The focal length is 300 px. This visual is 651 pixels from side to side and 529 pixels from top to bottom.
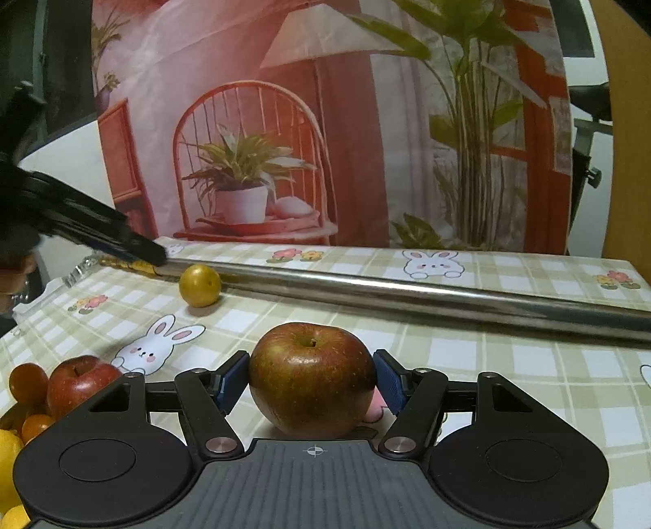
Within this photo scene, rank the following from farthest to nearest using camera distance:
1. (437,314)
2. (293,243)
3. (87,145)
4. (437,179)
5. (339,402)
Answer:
(87,145)
(293,243)
(437,179)
(437,314)
(339,402)

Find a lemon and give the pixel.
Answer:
(8,464)

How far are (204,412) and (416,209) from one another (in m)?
0.567

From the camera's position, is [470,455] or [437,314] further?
[437,314]

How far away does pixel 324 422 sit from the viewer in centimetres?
11.4

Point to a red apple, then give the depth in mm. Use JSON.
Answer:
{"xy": [81, 384], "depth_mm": 131}

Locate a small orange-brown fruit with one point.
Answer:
[28,384]

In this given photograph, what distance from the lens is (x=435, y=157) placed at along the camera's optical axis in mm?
491

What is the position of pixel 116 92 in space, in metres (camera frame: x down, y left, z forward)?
(-0.565, 0.574, 0.619)

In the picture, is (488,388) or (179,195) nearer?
(488,388)

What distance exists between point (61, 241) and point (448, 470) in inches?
66.62

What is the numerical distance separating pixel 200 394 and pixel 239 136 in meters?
0.644

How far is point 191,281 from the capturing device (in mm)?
301

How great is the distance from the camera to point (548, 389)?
148 millimetres

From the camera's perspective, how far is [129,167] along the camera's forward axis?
727mm

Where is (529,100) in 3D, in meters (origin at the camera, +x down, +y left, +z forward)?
(-0.331, -0.387, 0.362)

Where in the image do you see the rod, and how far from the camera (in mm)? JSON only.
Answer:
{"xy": [407, 291], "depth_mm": 244}

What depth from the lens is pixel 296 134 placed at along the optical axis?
559 millimetres

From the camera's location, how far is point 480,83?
386 mm

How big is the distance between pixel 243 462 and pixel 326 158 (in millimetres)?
592

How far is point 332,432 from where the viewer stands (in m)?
0.117
